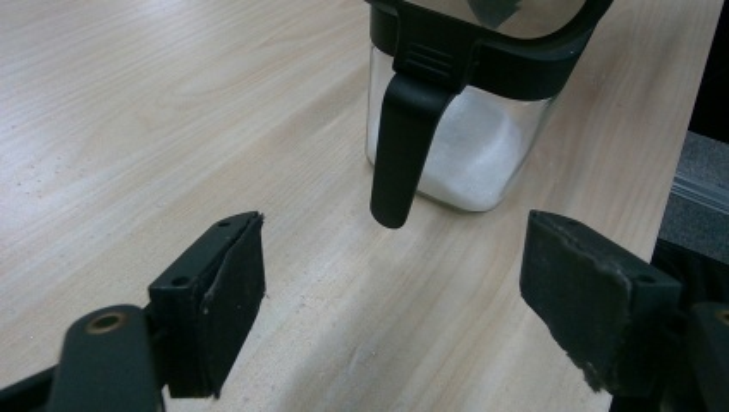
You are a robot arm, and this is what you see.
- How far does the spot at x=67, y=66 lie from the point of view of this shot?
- 0.24 m
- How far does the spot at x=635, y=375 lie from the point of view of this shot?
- 0.07 m
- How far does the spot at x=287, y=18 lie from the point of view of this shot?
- 0.29 m
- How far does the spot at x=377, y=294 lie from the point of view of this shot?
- 0.15 m
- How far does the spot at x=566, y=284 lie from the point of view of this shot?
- 0.08 m
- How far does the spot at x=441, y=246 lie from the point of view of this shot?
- 0.17 m
